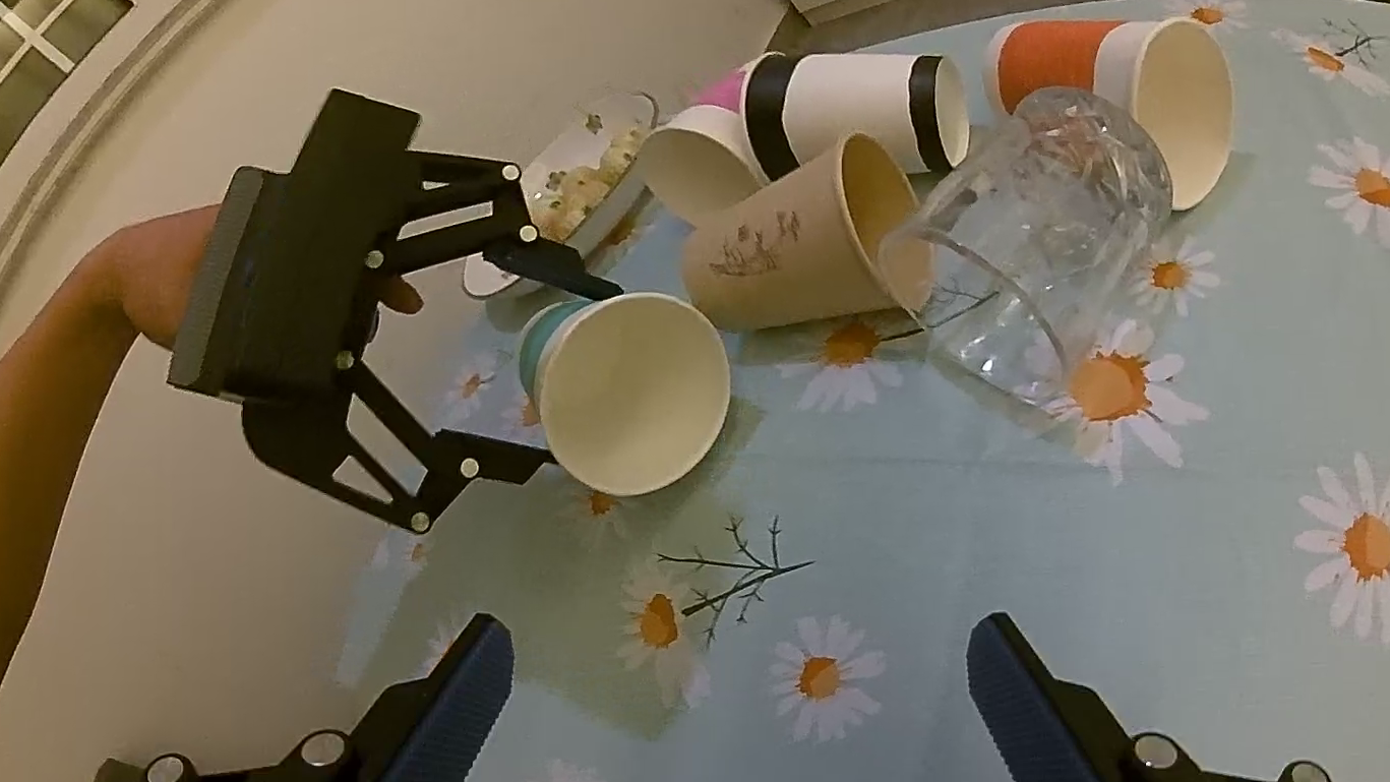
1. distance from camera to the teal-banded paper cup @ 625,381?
23.4 cm
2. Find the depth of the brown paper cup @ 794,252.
21.4 cm
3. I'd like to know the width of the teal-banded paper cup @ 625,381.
7.5 cm
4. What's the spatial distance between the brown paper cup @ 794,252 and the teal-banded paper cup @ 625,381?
7.9 cm
